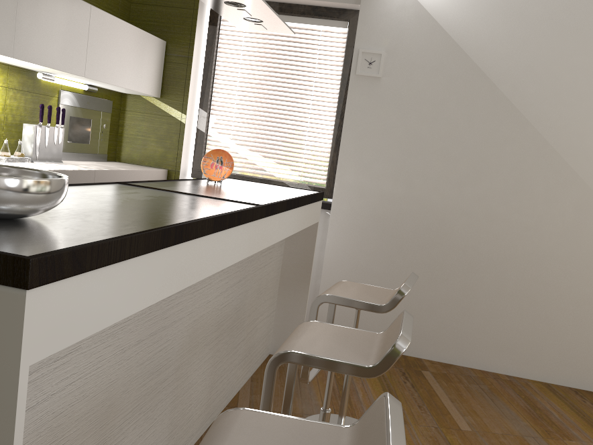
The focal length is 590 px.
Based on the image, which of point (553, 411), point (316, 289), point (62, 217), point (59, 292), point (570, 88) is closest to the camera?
point (59, 292)

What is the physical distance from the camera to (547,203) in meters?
4.06

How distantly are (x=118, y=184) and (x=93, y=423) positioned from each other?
3.48 ft

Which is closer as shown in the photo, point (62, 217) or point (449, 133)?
point (62, 217)

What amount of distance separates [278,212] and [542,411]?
2.22 meters

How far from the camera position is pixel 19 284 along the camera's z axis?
1.00 meters

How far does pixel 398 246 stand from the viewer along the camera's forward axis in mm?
4300

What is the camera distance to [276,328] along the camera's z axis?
3.99 m

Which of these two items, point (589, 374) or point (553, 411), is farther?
point (589, 374)

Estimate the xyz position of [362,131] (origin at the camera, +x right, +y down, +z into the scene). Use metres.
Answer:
(0.48, -0.66, 4.28)

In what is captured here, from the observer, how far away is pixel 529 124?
4.04 meters

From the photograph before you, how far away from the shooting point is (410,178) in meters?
4.24

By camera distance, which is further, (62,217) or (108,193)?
(108,193)

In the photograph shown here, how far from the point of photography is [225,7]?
9.17 ft

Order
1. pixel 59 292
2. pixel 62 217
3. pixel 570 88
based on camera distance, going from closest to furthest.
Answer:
pixel 59 292 < pixel 62 217 < pixel 570 88

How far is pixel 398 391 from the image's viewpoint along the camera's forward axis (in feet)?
12.0

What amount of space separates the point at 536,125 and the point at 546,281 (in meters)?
1.08

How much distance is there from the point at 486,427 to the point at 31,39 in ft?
10.6

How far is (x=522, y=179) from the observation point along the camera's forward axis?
4.08 m

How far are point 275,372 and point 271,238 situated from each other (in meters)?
0.85

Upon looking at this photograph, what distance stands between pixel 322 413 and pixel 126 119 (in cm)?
340

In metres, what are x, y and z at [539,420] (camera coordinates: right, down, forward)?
(1.44, 1.17, 3.48)

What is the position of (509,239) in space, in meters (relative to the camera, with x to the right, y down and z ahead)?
(1.50, 0.12, 4.13)
